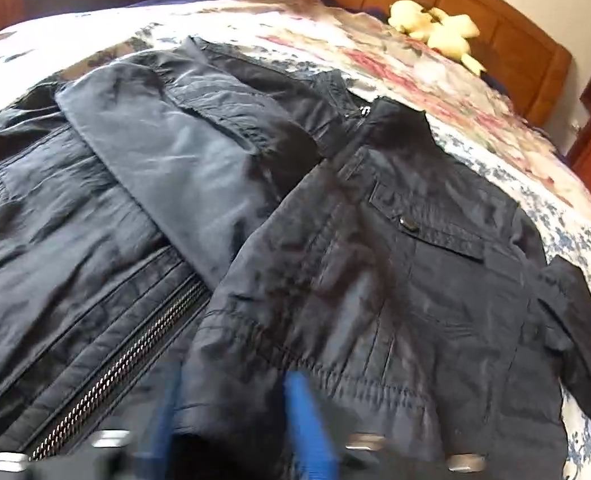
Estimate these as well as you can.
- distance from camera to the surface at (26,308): 106 mm
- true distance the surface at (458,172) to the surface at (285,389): 365 mm
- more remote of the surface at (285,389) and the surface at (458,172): the surface at (458,172)
